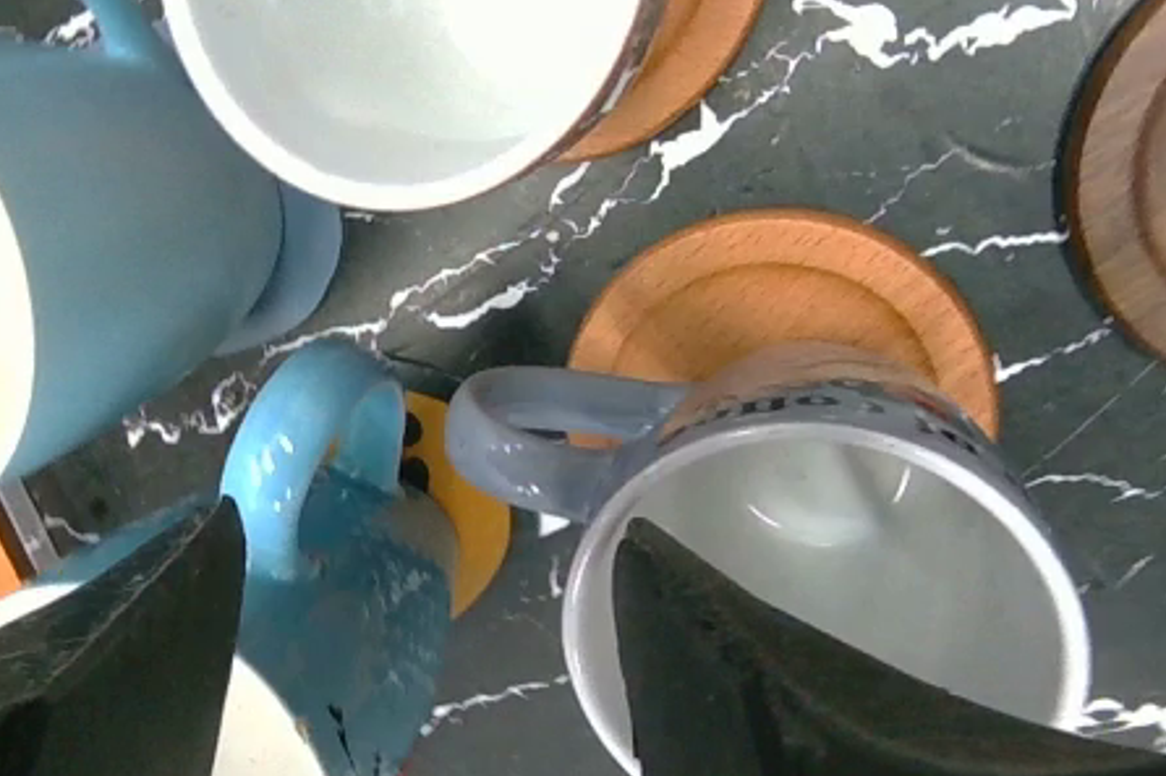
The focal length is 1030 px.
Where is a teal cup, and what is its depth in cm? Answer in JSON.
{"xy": [338, 651], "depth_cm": 17.8}
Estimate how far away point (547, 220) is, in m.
0.230
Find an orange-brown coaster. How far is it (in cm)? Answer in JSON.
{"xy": [782, 296], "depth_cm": 21.2}
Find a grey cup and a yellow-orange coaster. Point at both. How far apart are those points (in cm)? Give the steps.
Grey cup: at (848, 576), depth ~ 22.5 cm
Yellow-orange coaster: at (474, 534), depth ~ 25.9 cm
Offset across the image ~ 8.1 cm
Depth offset = 25.9 - 22.5 = 3.4 cm
Distance = sqrt(offset across the image**2 + depth offset**2) = sqrt(8.1**2 + 3.4**2) = 8.8 cm
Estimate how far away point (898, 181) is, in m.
0.204
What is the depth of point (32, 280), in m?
0.153
